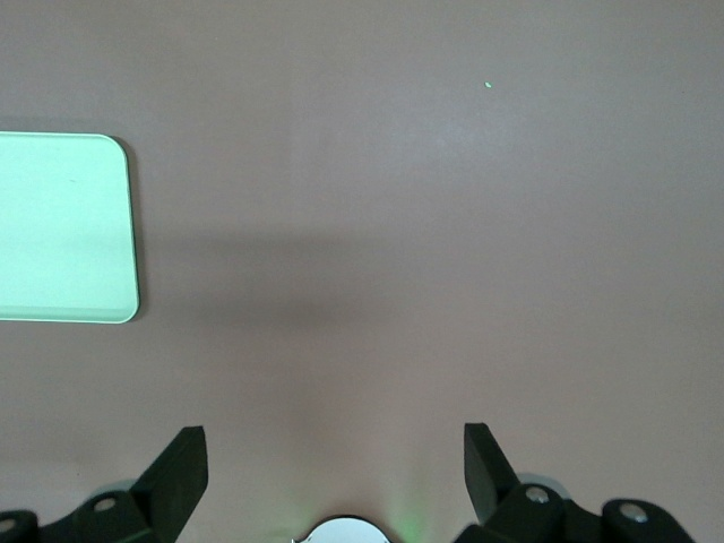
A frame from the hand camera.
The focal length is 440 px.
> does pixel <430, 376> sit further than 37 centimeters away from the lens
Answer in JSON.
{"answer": true}
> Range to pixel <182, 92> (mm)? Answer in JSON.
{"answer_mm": 569}
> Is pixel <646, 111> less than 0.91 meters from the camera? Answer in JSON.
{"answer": true}
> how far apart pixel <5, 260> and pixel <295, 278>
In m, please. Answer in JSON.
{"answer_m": 0.42}
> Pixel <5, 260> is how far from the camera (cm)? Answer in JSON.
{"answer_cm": 63}
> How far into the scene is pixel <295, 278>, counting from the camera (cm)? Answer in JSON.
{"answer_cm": 62}
